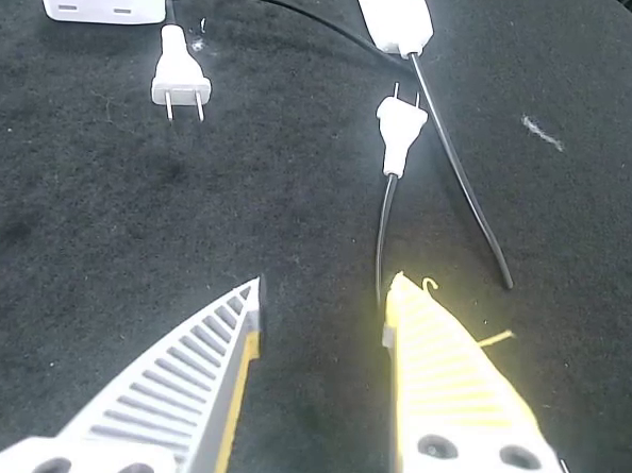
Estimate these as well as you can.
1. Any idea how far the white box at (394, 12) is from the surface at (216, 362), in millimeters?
It comes to 216 millimeters.
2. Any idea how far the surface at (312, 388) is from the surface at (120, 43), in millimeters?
It comes to 165 millimeters.
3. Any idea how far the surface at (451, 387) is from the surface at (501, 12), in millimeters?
It comes to 288 millimeters.
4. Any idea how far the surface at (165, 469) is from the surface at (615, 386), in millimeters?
It comes to 225 millimeters.
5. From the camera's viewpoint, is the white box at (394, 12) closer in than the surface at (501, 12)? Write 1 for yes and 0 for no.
1
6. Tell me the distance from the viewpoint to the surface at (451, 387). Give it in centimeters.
The depth is 10 centimeters.
